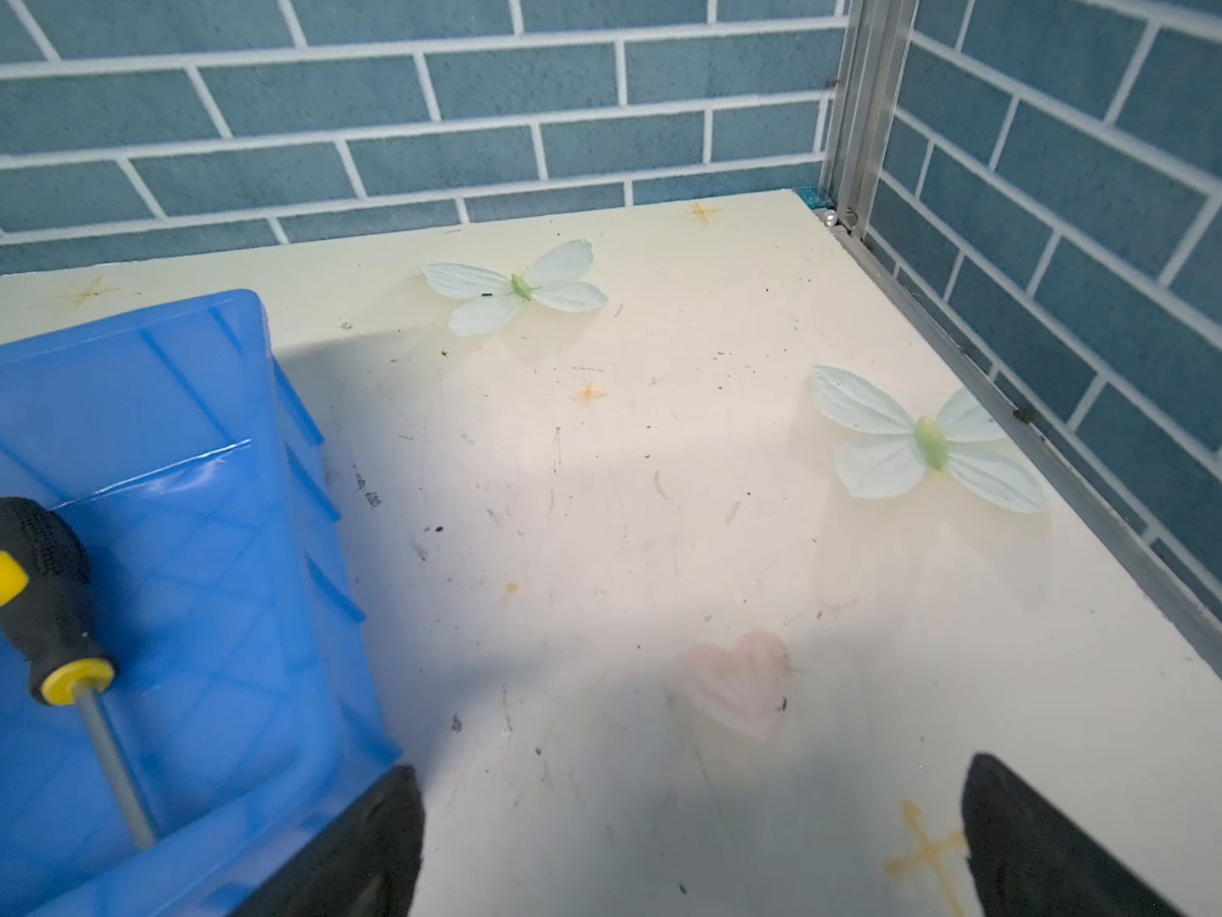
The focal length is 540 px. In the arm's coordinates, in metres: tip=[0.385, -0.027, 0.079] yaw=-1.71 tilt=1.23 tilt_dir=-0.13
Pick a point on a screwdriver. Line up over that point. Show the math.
Screwdriver: at (45, 583)
Going straight down, the gripper lands at: (679, 869)
Gap right in the picture ≈ -0.198 m
Gap up in the picture ≈ 0.066 m
Picture right, in the arm's axes = (cos(yaw), sin(yaw)) = (cos(-1.71), sin(-1.71)) = (-0.139, -0.990)
Picture up, in the arm's axes = (-sin(yaw), cos(yaw)) = (0.990, -0.139)
Move = gap right × picture right + gap up × picture up = -0.198 × (-0.139, -0.990) + 0.066 × (0.990, -0.139) = (0.093, 0.187) m
Goal = tip + move = (0.385, -0.027) + (0.093, 0.187) = (0.478, 0.160) m
Length of the move = √(0.093² + 0.187²) = 0.209 m
Lined up before the move (within 0.02 m)? 0.209 ≥ 0.02, so no
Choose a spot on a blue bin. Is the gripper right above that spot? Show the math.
Blue bin: at (136, 419)
Going straight down, the gripper lands at: (679, 869)
Gap right in the picture ≈ -0.204 m
Gap up in the picture ≈ 0.128 m
Picture right, in the arm's axes = (cos(yaw), sin(yaw)) = (cos(-1.71), sin(-1.71)) = (-0.139, -0.990)
Picture up, in the arm's axes = (-sin(yaw), cos(yaw)) = (0.990, -0.139)
Move = gap right × picture right + gap up × picture up = -0.204 × (-0.139, -0.990) + 0.128 × (0.990, -0.139) = (0.155, 0.184) m
Goal = tip + move = (0.385, -0.027) + (0.155, 0.184) = (0.540, 0.157) m
Length of the move = √(0.155² + 0.184²) = 0.241 m
Lined up (within 0.02 m)? 0.241 ≥ 0.02, so no
